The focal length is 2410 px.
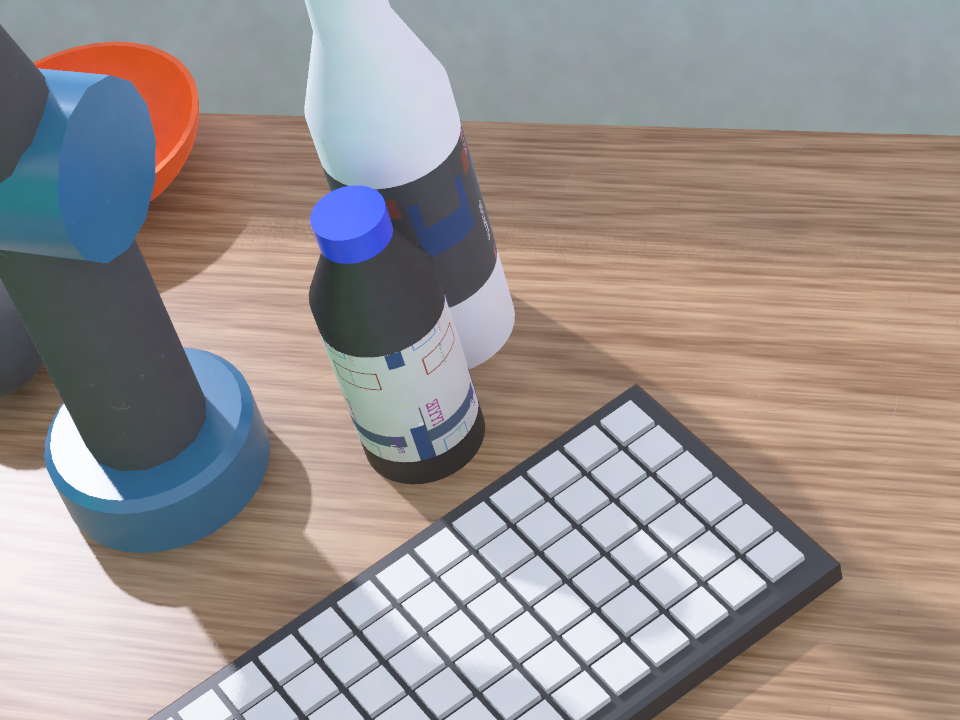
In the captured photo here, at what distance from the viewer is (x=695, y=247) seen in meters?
1.074

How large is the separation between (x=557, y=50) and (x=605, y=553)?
424 millimetres

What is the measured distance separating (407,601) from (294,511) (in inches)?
3.48

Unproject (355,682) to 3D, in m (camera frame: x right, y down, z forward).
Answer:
(-0.048, 0.125, 0.936)

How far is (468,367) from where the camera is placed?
1.052 m

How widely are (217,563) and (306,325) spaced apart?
0.440 ft

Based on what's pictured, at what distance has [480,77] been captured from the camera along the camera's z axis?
1.331 metres

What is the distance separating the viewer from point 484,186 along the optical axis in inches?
44.44

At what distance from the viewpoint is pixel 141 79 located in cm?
120.0

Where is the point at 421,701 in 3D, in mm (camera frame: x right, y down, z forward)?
(-22, 131, 924)

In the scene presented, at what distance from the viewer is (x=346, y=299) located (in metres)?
0.943

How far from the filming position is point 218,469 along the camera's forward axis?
1.000 meters

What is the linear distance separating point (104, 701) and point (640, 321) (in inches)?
11.07

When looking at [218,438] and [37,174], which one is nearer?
[37,174]

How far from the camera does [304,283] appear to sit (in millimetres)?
1110

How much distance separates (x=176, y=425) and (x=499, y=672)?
17.9cm

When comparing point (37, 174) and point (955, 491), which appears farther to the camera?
point (955, 491)

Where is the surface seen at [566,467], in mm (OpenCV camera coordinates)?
(35, 44, 983)

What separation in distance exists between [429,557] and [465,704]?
72mm

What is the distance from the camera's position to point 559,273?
108.1cm
